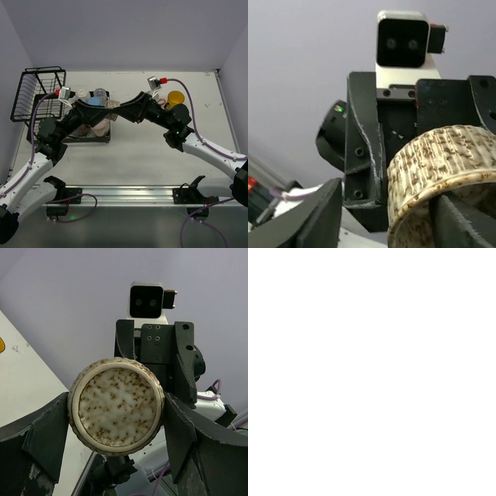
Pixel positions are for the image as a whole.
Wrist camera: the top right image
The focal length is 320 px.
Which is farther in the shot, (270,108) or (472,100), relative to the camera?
(270,108)

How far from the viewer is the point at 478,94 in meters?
0.232

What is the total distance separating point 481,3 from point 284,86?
442 millimetres

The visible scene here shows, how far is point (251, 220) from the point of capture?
10.346ft

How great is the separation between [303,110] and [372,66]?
18.9 cm

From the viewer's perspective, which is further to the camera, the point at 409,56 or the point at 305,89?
the point at 305,89

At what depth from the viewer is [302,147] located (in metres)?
0.766

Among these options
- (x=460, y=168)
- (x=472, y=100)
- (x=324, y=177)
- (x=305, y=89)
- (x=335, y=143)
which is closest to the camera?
(x=460, y=168)

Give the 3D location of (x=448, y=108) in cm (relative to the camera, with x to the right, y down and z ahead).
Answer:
(5.8, -1.2, 24.0)

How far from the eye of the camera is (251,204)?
10.262 ft

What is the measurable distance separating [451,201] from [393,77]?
0.168 meters

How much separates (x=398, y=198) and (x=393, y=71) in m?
0.156

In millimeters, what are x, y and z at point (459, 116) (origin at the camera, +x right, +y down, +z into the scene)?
(66, -5, 238)

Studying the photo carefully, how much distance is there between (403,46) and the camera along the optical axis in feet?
0.865

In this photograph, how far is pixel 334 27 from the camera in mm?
656

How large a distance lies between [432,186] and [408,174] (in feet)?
0.054

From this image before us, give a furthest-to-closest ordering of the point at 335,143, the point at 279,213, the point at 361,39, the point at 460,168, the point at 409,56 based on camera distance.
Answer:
1. the point at 361,39
2. the point at 279,213
3. the point at 335,143
4. the point at 409,56
5. the point at 460,168

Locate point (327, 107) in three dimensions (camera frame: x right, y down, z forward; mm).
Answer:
(-99, -35, 719)

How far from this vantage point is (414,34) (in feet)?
0.848

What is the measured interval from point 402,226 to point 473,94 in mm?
123

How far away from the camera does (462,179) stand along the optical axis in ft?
0.398

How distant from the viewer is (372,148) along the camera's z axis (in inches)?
7.23

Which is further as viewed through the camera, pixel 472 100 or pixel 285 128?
pixel 285 128
